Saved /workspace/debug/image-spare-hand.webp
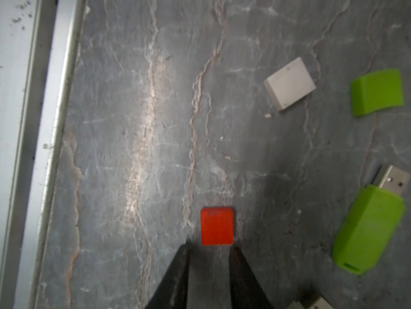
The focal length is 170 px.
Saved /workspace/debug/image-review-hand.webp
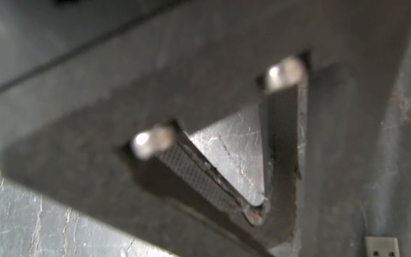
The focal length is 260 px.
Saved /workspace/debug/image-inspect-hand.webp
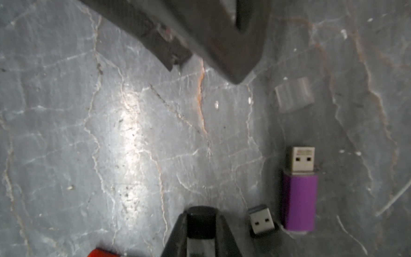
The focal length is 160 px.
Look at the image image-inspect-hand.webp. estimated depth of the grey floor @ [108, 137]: 89 millimeters
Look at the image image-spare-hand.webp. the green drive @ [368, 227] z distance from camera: 84 millimeters
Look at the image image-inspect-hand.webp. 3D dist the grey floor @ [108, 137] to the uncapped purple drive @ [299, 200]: 113 millimeters
